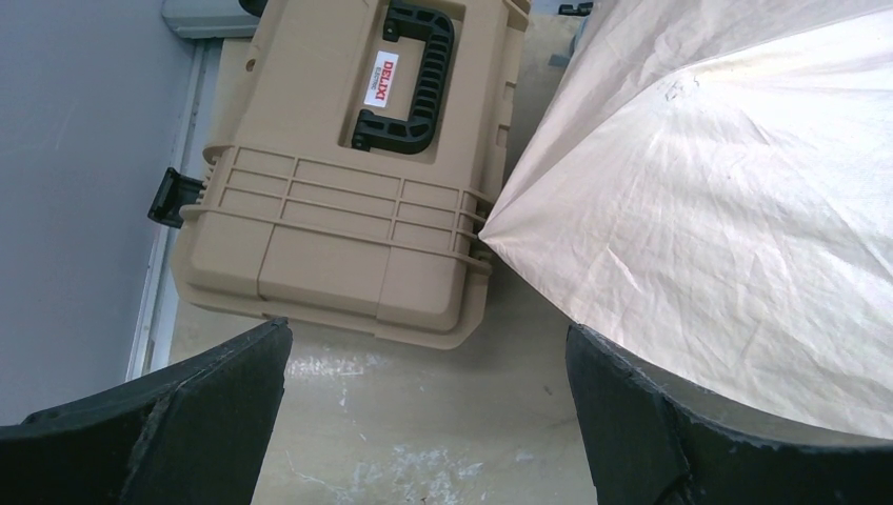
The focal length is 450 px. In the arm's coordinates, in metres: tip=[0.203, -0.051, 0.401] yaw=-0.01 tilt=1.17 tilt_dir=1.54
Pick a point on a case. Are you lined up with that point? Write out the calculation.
Case: at (338, 230)
Going straight down, the gripper lands at: (419, 386)
Gap right in the picture ~ -0.065 m
Gap up in the picture ~ 0.100 m
Picture right, in the arm's axes = (cos(yaw), sin(yaw)) = (cos(-0.01), sin(-0.01)) = (1.000, -0.010)
Picture up, in the arm's axes = (-sin(yaw), cos(yaw)) = (0.010, 1.000)
Move = gap right * picture right + gap up * picture up = -0.065 * (1.000, -0.010) + 0.100 * (0.010, 1.000) = (-0.064, 0.101) m
Target = tip + move = (0.203, -0.051) + (-0.064, 0.101) = (0.139, 0.050) m
Distance to move = sqrt((-0.064)**2 + 0.101**2) = 0.120 m
Lined up (within 0.02 m)? 0.120 >= 0.02, so no
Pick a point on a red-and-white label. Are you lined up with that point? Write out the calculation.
Red-and-white label: at (384, 77)
Going straight down, the gripper lands at: (419, 386)
Gap right in the picture ~ -0.040 m
Gap up in the picture ~ 0.252 m
Picture right, in the arm's axes = (cos(yaw), sin(yaw)) = (cos(-0.01), sin(-0.01)) = (1.000, -0.010)
Picture up, in the arm's axes = (-sin(yaw), cos(yaw)) = (0.010, 1.000)
Move = gap right * picture right + gap up * picture up = -0.040 * (1.000, -0.010) + 0.252 * (0.010, 1.000) = (-0.037, 0.252) m
Target = tip + move = (0.203, -0.051) + (-0.037, 0.252) = (0.166, 0.201) m
Distance to move = sqrt((-0.037)**2 + 0.252**2) = 0.255 m
Lined up (within 0.02 m)? 0.255 >= 0.02, so no
